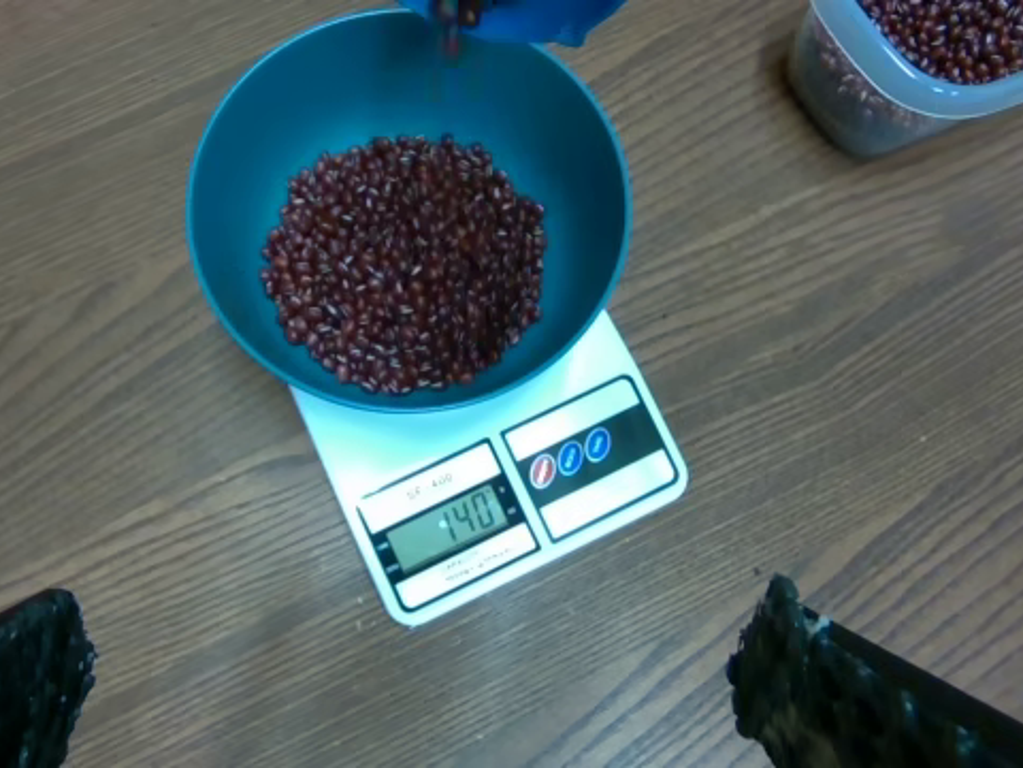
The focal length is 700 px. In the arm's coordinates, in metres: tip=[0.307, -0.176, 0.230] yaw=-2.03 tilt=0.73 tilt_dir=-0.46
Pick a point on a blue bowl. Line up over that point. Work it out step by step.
Blue bowl: at (354, 84)
Going straight down, the gripper lands at: (419, 598)
Offset right in the image ≈ -0.032 m
Offset up in the image ≈ 0.218 m
Image right, in the arm's axes = (cos(yaw), sin(yaw)) = (cos(-2.03), sin(-2.03)) = (-0.443, -0.896)
Image up, in the arm's axes = (-sin(yaw), cos(yaw)) = (0.896, -0.443)
Move = offset right × image right + offset up × image up = -0.032 × (-0.443, -0.896) + 0.218 × (0.896, -0.443) = (0.210, -0.068) m
Goal = tip + move = (0.307, -0.176) + (0.210, -0.068) = (0.517, -0.244) m
Length of the move = √(0.210² + (-0.068)²) = 0.221 m
Already lined up (within 0.02 m)? 0.221 ≥ 0.02, so no
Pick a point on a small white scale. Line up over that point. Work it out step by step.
Small white scale: at (482, 487)
Going straight down, the gripper lands at: (419, 598)
Offset right in the image ≈ 0.028 m
Offset up in the image ≈ 0.049 m
Image right, in the arm's axes = (cos(yaw), sin(yaw)) = (cos(-2.03), sin(-2.03)) = (-0.443, -0.896)
Image up, in the arm's axes = (-sin(yaw), cos(yaw)) = (0.896, -0.443)
Move = offset right × image right + offset up × image up = 0.028 × (-0.443, -0.896) + 0.049 × (0.896, -0.443) = (0.032, -0.047) m
Goal = tip + move = (0.307, -0.176) + (0.032, -0.047) = (0.339, -0.223) m
Length of the move = √(0.032² + (-0.047)²) = 0.057 m
Already lined up (within 0.02 m)? 0.057 ≥ 0.02, so no
